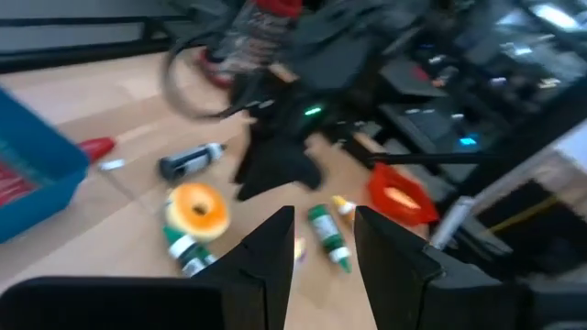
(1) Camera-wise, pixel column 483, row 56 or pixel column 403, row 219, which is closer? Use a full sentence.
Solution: Between pixel column 483, row 56 and pixel column 403, row 219, the one closer to the camera is pixel column 403, row 219.
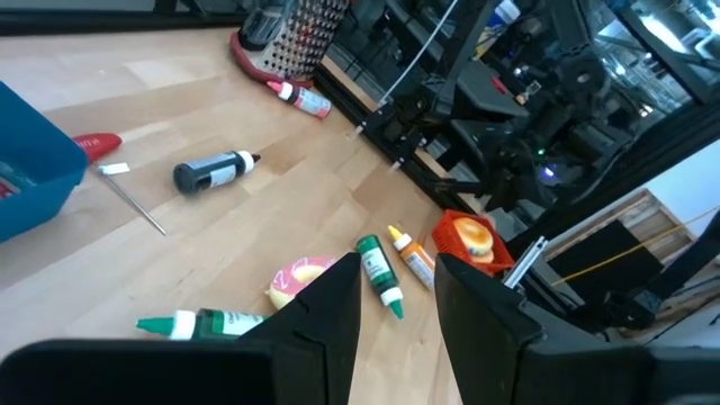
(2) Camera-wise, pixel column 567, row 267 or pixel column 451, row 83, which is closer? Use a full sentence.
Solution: Between pixel column 567, row 267 and pixel column 451, row 83, the one closer to the camera is pixel column 451, row 83.
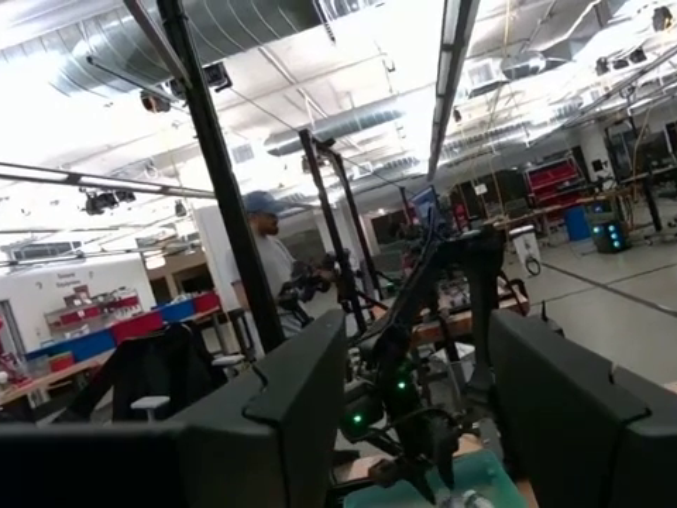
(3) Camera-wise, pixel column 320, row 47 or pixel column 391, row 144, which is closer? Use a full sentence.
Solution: Between pixel column 320, row 47 and pixel column 391, row 144, the one closer to the camera is pixel column 320, row 47.
